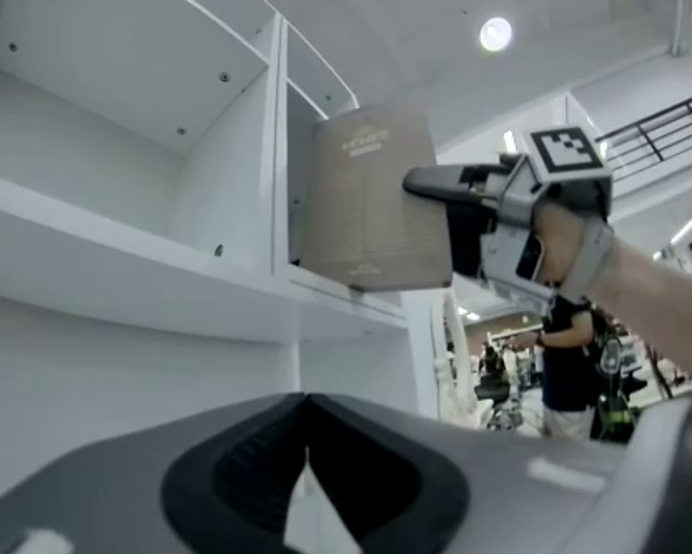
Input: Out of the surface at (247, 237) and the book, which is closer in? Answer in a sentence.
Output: Pretty sure it's the surface at (247, 237).
